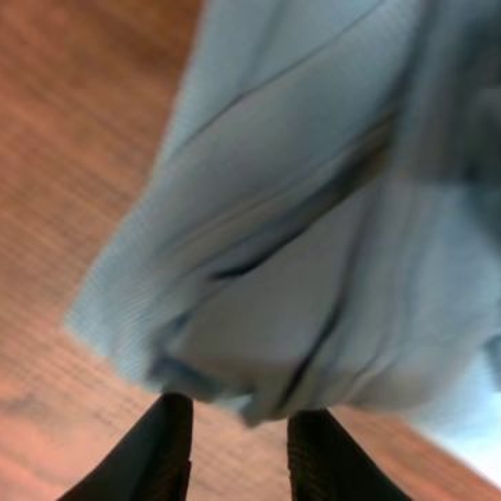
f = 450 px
Question: Relative to the gripper, how far over to the left or right is the fabric seen at (411, 209) in cm? Answer in JSON. Use signs: + is right.
Answer: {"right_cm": 3.3}

Question: How far forward must the end effector still travel before its fingertips come level with the fabric seen at (411, 209) in cm? Answer in JSON.
Answer: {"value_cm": 1.1}

Question: The fabric seen at (411, 209) - up or down from the gripper axis in the wrist image? Answer in JSON.
Answer: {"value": "up"}

